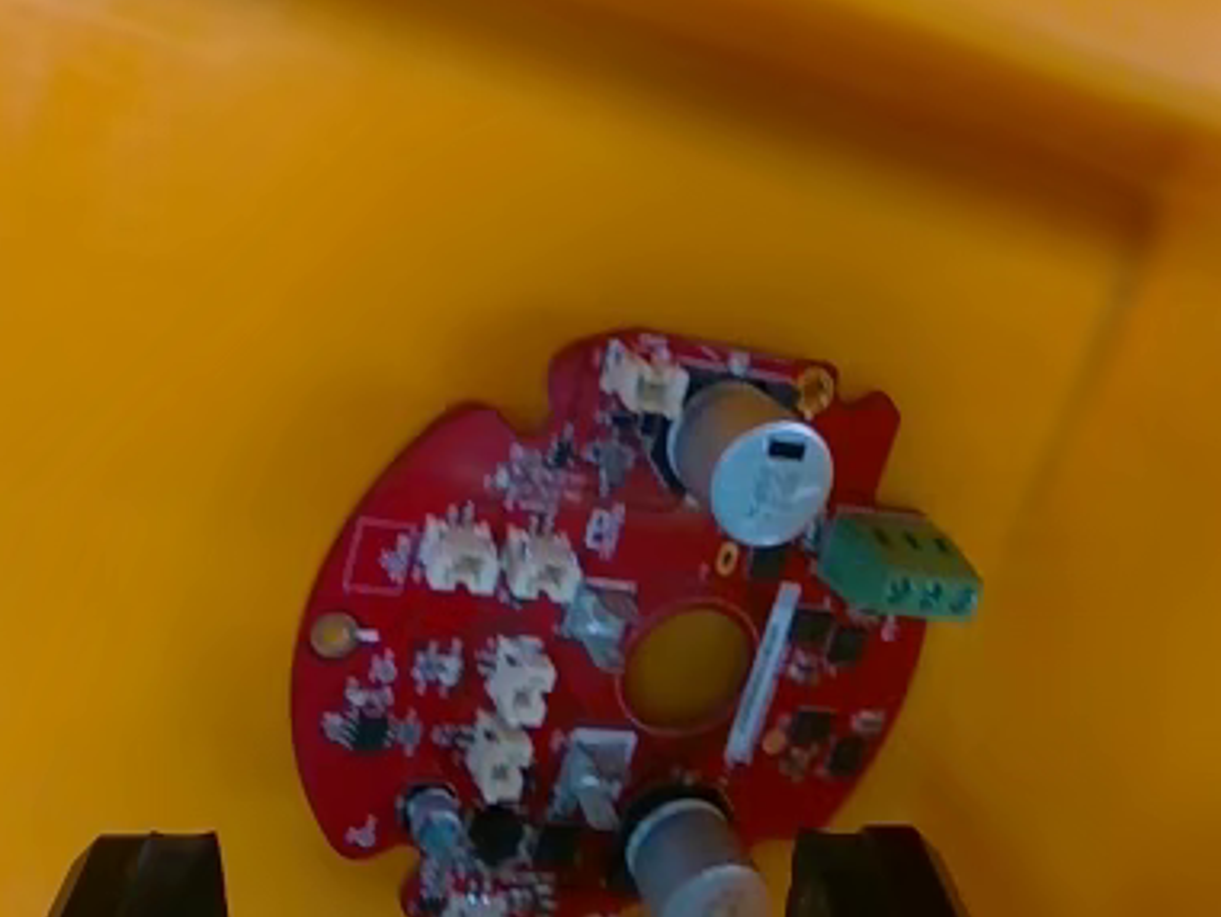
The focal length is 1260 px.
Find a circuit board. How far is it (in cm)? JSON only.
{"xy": [485, 623], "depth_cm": 16.3}
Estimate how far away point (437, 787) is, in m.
0.168
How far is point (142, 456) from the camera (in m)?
0.165
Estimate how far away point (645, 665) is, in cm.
17.4
